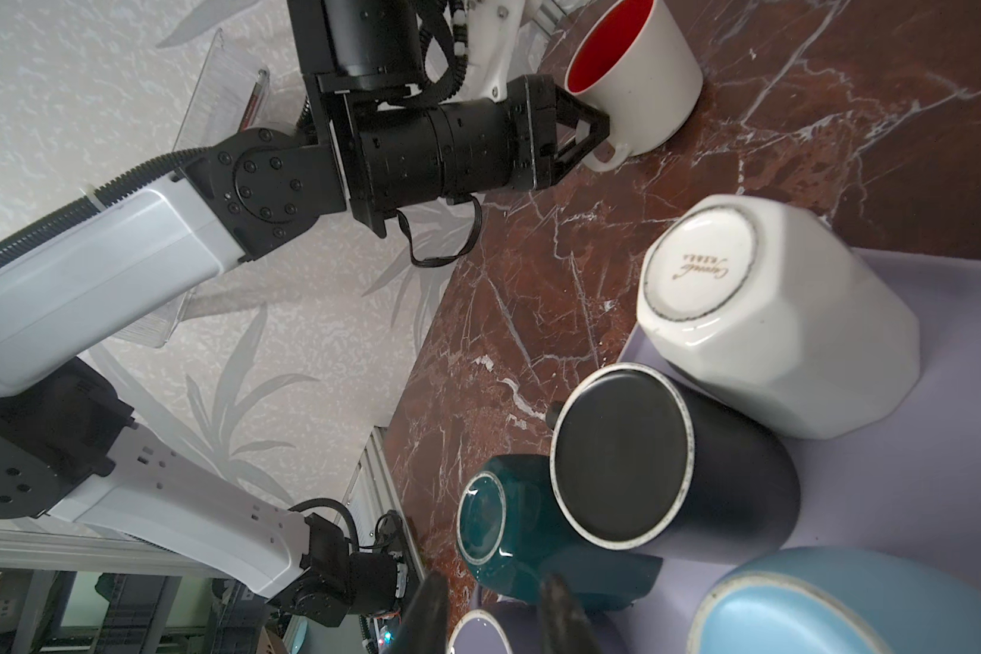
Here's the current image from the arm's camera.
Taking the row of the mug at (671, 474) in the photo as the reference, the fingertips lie below it.
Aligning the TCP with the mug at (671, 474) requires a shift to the right.
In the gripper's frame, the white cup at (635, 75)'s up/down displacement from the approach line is 5.1 inches up.
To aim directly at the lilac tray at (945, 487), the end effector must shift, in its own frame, down.
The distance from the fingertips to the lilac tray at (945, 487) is 7.8 inches.
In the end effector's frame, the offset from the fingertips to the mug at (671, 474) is 2.9 inches right, 0.9 inches down and 2.4 inches forward.
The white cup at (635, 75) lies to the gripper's right.
